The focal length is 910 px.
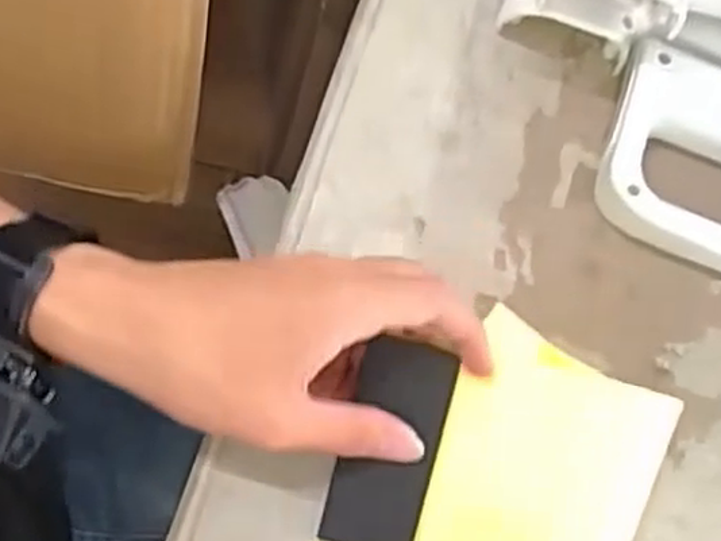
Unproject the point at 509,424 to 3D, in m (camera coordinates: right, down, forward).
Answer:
(0.062, 0.065, 0.377)

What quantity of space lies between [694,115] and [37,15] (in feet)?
0.972

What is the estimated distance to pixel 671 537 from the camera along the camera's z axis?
0.387 metres

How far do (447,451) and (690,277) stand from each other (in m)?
0.142

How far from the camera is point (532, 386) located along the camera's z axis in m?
0.378

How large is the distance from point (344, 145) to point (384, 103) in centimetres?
2.7

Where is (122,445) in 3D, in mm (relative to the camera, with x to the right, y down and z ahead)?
(-147, 108, 542)

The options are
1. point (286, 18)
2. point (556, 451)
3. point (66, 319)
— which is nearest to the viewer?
point (66, 319)

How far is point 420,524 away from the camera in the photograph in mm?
374

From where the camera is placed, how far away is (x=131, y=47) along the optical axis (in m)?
0.424

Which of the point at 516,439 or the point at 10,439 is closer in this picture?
the point at 10,439

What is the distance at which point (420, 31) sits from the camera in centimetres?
45.3

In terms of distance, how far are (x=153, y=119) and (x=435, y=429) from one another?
0.200 m

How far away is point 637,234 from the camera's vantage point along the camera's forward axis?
428mm

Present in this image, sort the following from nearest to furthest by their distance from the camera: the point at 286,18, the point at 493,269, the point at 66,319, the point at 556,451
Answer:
the point at 66,319, the point at 556,451, the point at 493,269, the point at 286,18

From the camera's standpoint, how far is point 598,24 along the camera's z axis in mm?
426

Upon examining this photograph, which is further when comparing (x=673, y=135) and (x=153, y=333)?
(x=673, y=135)

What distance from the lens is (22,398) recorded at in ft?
1.086

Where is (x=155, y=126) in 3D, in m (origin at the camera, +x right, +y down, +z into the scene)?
(-0.099, -0.067, 0.443)

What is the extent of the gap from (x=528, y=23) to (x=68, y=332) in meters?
0.263

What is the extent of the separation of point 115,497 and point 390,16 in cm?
31.5

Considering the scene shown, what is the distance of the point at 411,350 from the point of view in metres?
0.383

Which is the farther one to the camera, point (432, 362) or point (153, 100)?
point (153, 100)
